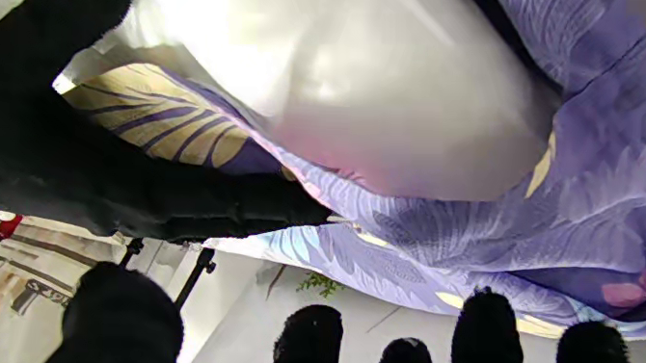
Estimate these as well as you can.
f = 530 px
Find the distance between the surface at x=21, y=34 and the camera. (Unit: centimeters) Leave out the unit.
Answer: 22.1
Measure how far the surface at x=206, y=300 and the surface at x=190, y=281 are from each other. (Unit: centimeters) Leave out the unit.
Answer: 5.2
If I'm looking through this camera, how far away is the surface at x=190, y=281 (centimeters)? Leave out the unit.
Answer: 109.4
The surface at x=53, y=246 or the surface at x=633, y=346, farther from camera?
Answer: surface at x=53, y=246
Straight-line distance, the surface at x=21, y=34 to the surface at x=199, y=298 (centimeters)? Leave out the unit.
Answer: 96.2
